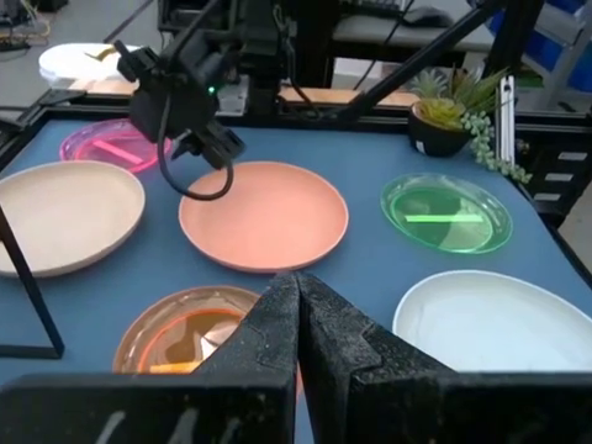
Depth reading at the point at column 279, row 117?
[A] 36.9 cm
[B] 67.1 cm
B
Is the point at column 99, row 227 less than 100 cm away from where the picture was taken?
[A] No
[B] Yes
B
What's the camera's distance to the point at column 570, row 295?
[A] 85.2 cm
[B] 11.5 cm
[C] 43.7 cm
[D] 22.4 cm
C
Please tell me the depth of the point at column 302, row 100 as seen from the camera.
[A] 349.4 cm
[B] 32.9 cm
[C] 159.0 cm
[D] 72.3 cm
D
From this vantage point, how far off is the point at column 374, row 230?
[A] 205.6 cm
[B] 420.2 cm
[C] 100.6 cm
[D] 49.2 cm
D
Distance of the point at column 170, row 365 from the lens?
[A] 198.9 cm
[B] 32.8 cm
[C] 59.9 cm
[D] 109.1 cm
B
